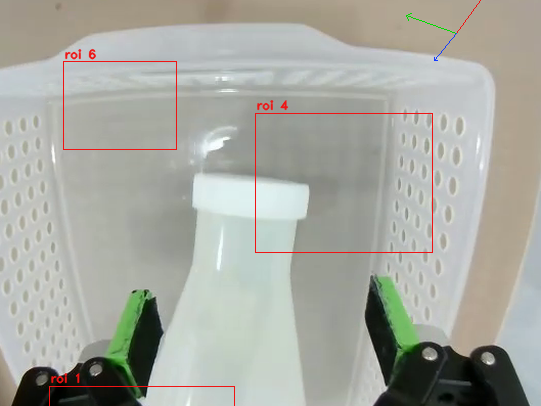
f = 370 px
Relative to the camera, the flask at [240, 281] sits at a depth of 14.3 cm.
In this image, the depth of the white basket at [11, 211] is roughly 14.8 cm.
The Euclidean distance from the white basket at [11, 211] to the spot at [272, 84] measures 14.4 cm.
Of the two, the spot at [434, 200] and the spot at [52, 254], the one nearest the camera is the spot at [434, 200].
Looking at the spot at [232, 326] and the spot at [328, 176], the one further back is the spot at [328, 176].
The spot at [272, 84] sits 17.9 cm from the camera.
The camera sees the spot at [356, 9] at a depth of 17.3 cm.
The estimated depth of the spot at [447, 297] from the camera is 14.0 cm.
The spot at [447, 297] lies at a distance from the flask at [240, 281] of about 8.7 cm.
